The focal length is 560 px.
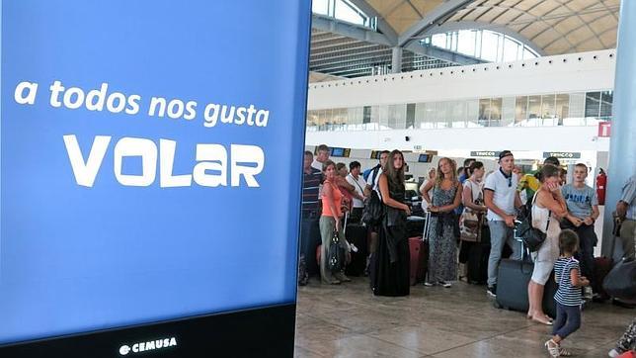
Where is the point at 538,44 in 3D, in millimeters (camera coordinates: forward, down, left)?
(41875, -9997, -16369)

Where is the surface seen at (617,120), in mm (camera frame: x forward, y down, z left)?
(7773, -809, -4126)

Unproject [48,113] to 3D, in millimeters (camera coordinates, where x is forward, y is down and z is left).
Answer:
(1021, -119, 487)

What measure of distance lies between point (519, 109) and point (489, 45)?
1774cm

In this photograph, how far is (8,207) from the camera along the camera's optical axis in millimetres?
993

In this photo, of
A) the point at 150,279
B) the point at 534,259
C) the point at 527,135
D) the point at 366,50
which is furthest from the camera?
the point at 366,50

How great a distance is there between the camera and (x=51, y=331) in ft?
3.57

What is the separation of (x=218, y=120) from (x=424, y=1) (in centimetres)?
3364

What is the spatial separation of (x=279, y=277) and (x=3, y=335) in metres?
0.62

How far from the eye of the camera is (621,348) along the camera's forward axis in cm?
450

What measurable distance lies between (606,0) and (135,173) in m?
39.5

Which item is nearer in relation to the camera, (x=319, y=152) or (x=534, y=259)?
(x=534, y=259)

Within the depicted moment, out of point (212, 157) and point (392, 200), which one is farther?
point (392, 200)

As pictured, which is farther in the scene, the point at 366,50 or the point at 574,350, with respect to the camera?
the point at 366,50

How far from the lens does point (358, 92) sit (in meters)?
32.6

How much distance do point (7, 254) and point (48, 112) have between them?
10.4 inches

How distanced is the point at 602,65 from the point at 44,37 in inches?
982

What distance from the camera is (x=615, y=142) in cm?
779

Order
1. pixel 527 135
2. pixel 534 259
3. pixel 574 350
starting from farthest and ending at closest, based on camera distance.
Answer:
pixel 527 135, pixel 534 259, pixel 574 350

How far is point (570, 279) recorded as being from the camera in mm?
4730

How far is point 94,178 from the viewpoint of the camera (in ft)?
3.57

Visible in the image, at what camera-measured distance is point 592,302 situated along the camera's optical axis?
23.0 ft

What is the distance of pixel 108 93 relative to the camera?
109 cm
